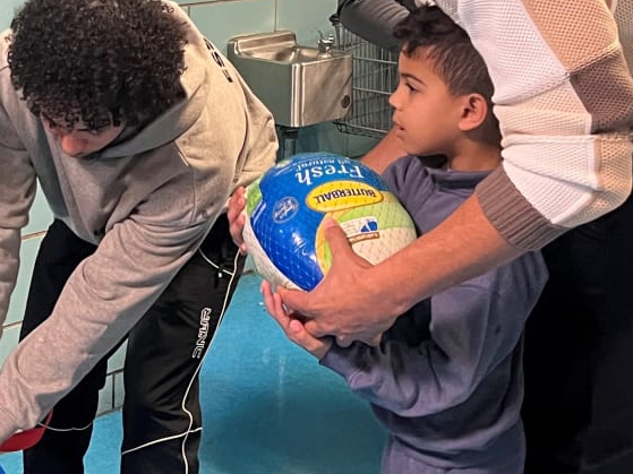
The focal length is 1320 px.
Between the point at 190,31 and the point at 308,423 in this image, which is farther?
the point at 308,423

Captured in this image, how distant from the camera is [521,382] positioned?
1785 millimetres

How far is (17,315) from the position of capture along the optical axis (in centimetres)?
293

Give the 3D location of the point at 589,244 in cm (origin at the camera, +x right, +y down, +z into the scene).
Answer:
(34, 1, 168)

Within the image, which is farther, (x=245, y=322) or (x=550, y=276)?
(x=245, y=322)

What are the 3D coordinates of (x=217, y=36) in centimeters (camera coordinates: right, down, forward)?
(-30, -61, 397)

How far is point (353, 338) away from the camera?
5.11ft

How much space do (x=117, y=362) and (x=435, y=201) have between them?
66.2 inches

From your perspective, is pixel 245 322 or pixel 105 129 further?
pixel 245 322

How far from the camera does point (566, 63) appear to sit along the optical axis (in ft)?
4.24

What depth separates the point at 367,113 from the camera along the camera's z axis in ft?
14.1

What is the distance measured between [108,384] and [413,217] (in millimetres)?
1657

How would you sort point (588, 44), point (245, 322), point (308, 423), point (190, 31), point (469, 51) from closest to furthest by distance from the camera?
point (588, 44)
point (469, 51)
point (190, 31)
point (308, 423)
point (245, 322)

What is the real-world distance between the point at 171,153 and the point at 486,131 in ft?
1.61

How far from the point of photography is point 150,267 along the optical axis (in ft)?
6.36

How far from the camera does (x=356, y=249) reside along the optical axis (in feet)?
5.19

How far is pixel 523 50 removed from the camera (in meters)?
1.31

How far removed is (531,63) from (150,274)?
2.65 ft

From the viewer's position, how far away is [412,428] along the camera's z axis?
1.75 meters

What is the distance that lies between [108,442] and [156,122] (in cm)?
141

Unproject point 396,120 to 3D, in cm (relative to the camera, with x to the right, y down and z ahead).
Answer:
(10, -15, 169)

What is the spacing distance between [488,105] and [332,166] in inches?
8.2

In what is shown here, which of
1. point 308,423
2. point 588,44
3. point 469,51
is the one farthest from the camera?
point 308,423
